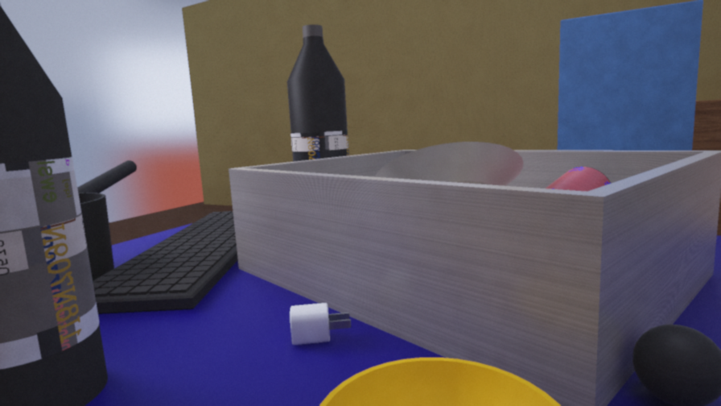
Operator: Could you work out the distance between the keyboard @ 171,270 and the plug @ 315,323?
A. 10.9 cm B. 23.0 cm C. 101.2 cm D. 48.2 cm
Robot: B
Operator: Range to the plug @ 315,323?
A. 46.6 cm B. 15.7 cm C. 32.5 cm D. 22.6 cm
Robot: C
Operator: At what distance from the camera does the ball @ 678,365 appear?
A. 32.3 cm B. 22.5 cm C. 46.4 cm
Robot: B
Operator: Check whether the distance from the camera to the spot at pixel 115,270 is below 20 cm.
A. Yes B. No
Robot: B
